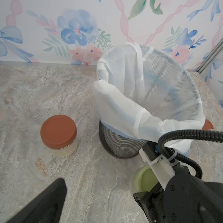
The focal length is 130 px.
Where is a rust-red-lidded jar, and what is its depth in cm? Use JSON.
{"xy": [58, 133], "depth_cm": 32.5}
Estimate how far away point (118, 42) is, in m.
0.614
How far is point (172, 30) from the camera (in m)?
0.640
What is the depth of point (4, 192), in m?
0.326
